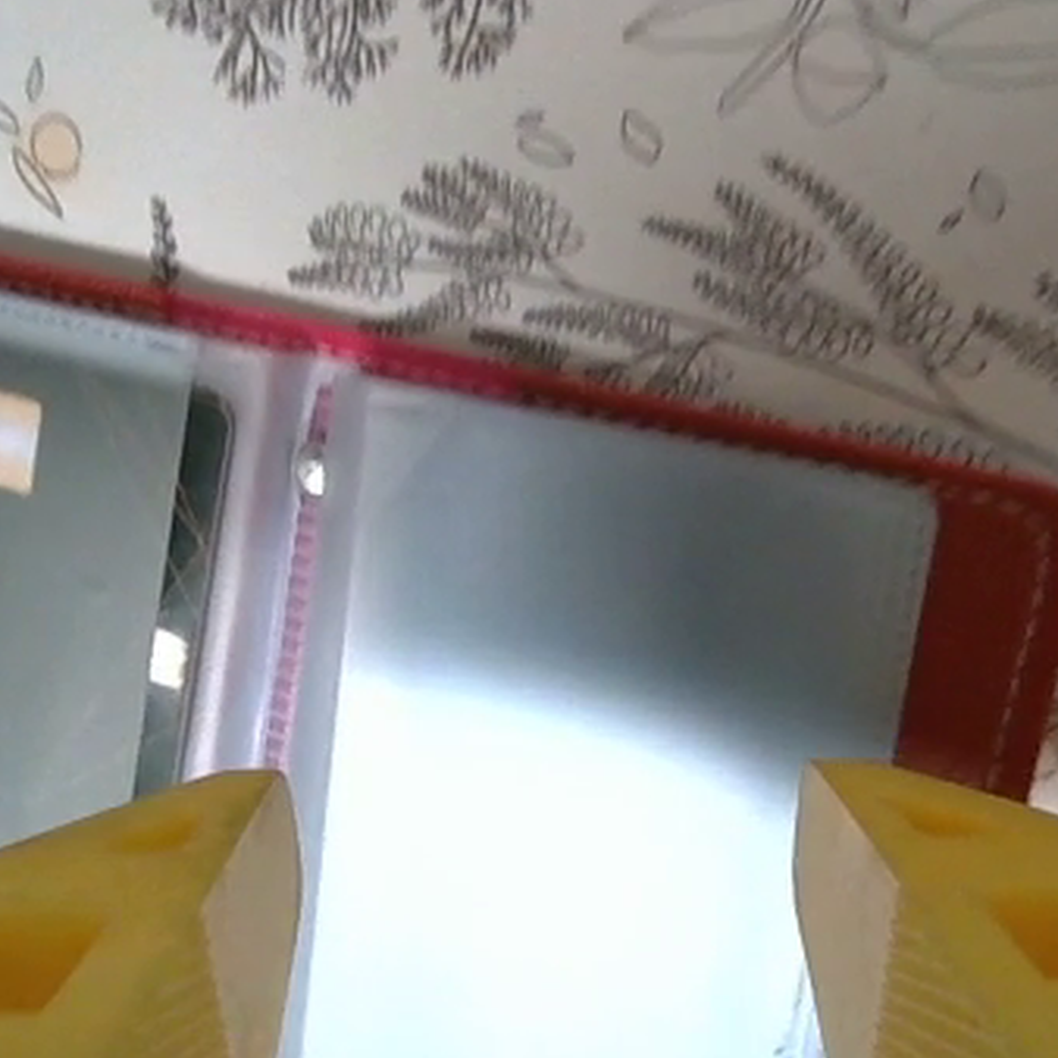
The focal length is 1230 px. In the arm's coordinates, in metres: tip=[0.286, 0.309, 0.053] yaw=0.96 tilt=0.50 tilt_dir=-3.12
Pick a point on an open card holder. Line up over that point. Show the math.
Open card holder: pixel (618, 608)
Where the gripper would land: (654, 675)
Gap right in the picture ≈ -0.004 m
Gap up in the picture ≈ 0.007 m
Picture right, in the arm's axes = (cos(yaw), sin(yaw)) = (cos(0.96), sin(0.96)) = (0.574, 0.819)
Picture up, in the arm's axes = (-sin(yaw), cos(yaw)) = (-0.819, 0.574)
Move = gap right · picture right + gap up · picture up = -0.004 · (0.574, 0.819) + 0.007 · (-0.819, 0.574) = (-0.008, 0.001) m
Target = tip + move = (0.286, 0.309) + (-0.008, 0.001) = (0.278, 0.310) m
Length of the move = √((-0.008)² + 0.001²) = 0.008 m
Lined up to begin with (within 0.02 m)? 0.008 < 0.02, so yes
